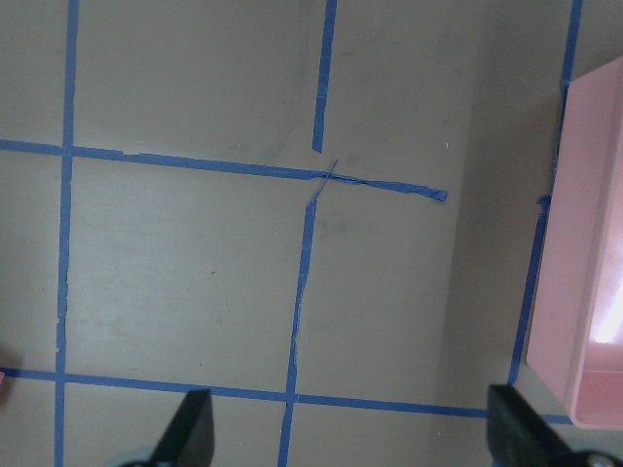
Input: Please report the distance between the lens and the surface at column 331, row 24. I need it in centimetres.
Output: 42.8
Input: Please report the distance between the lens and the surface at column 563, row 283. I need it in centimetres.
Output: 41.8
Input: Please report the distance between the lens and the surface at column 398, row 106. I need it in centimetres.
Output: 44.0
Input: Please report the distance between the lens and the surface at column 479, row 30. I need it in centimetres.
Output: 43.1
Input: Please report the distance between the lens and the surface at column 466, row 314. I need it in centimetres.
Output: 47.4
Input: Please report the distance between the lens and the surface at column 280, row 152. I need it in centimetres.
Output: 44.6
